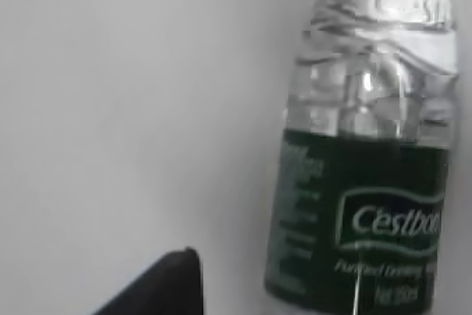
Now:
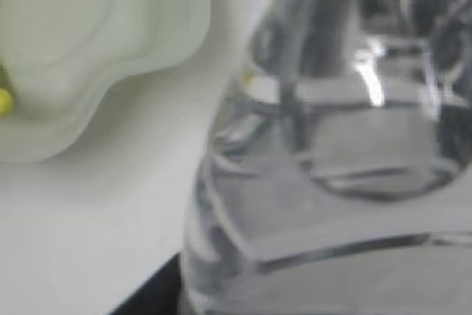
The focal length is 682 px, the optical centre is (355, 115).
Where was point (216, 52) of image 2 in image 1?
out of view
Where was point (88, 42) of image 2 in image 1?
out of view
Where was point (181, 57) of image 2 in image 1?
out of view
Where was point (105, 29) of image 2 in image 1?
out of view
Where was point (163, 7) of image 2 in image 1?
out of view
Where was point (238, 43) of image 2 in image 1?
out of view
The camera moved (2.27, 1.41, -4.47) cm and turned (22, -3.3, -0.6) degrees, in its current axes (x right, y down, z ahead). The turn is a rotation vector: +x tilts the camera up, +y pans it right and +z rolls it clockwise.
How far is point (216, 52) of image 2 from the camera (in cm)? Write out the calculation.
In image 1: out of view, so can't triangulate
Depth by eye ≈ 34.1 cm
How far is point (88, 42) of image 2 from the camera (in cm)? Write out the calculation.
In image 1: out of view, so can't triangulate
Depth by eye ≈ 33.8 cm
